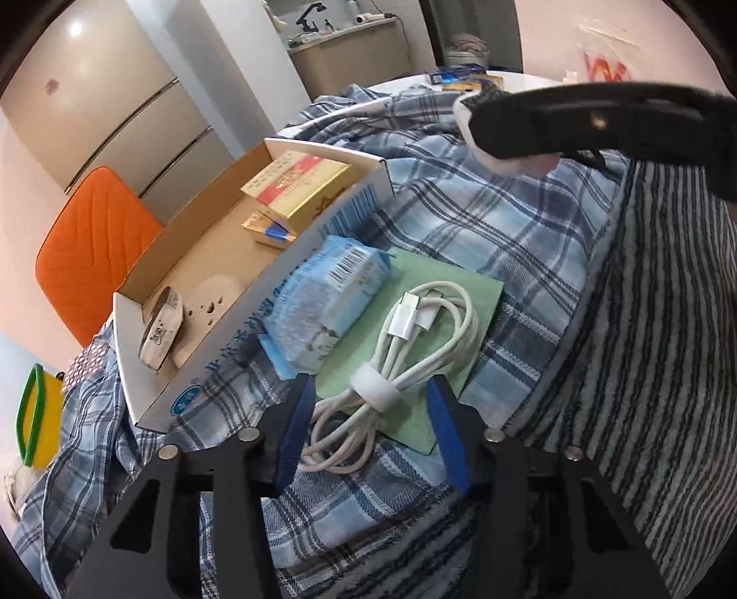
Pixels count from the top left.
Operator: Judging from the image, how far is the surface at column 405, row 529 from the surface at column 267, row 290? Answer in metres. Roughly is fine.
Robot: 0.14 m
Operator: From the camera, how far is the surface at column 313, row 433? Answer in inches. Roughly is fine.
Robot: 5 in
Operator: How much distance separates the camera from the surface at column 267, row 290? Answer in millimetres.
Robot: 156 mm
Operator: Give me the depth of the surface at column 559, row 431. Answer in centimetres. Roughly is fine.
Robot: 8 cm
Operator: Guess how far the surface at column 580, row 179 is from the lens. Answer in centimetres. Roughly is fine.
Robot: 14 cm
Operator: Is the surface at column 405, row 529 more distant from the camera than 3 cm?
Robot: yes
